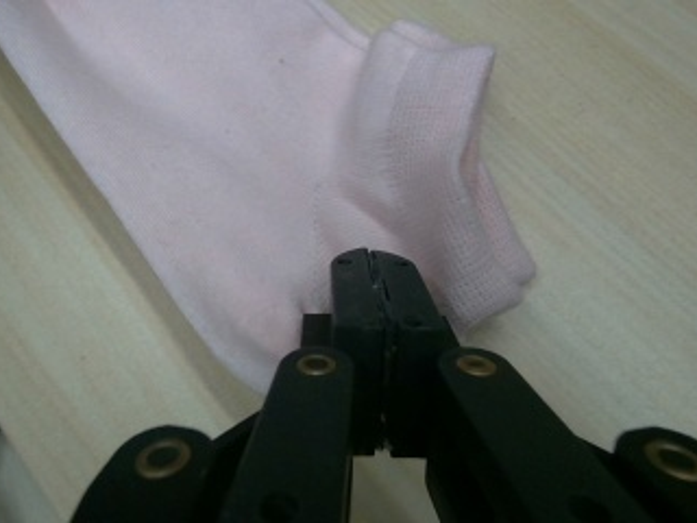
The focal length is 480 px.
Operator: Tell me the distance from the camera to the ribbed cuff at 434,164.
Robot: 95 mm
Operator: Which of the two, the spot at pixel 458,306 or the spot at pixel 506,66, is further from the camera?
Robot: The spot at pixel 506,66
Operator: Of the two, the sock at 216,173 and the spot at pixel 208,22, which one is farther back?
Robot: The spot at pixel 208,22
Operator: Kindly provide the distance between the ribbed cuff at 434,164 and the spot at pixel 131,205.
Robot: 77 mm
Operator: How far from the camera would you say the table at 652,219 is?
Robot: 121 mm
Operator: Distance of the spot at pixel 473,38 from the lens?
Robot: 136 mm
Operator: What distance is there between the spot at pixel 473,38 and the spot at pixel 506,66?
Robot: 13 mm
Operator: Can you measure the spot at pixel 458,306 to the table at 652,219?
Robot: 65 mm
